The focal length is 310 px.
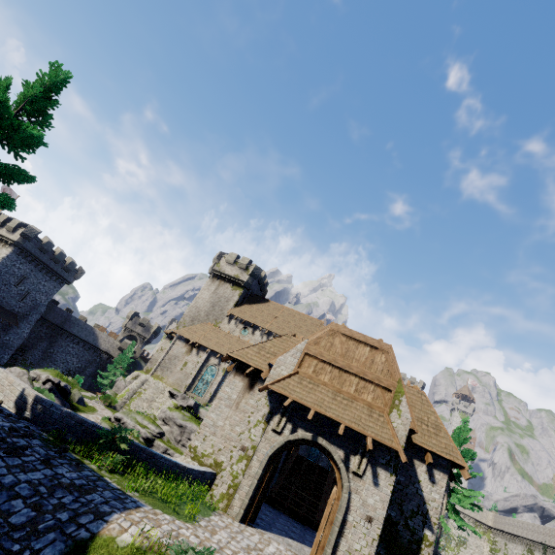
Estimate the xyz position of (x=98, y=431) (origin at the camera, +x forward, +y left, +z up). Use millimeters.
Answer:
(10571, 6047, -5278)

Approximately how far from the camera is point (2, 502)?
6321 millimetres

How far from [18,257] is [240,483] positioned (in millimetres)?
48483

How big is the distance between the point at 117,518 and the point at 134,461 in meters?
3.88

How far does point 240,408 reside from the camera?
16472 millimetres

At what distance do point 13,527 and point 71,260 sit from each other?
5303 cm

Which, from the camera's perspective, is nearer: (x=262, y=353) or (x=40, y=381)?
(x=262, y=353)

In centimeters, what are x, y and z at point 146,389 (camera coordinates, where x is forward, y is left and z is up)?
(3507, 1460, -1281)

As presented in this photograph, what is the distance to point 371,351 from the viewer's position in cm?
1445

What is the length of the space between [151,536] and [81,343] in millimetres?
57891

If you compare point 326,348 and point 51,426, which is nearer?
point 51,426

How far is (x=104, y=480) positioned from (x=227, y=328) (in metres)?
33.3

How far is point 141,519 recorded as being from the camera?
745 centimetres

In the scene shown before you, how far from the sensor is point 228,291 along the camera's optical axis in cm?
4533

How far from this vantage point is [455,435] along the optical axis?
76.9ft

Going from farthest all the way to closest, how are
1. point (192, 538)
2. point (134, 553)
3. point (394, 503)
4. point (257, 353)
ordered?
point (257, 353) > point (394, 503) > point (192, 538) > point (134, 553)

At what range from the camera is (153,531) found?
7.21 meters

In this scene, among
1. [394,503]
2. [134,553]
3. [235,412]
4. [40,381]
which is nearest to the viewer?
[134,553]

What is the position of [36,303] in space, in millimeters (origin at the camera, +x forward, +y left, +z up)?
(48825, 36661, -4200)

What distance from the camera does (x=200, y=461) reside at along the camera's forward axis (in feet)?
50.3

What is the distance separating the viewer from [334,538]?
10632 mm

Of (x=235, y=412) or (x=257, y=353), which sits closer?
(x=235, y=412)

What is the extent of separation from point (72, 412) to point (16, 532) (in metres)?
6.03
